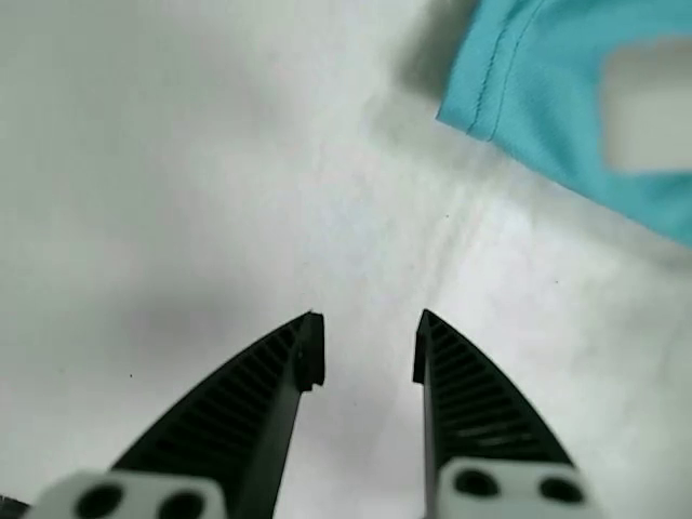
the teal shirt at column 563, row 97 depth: 0.161 metres.
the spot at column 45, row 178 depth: 0.200 metres.
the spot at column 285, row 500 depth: 0.237 metres.
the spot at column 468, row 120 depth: 0.156 metres.
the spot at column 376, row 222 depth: 0.195 metres.
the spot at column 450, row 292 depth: 0.201 metres.
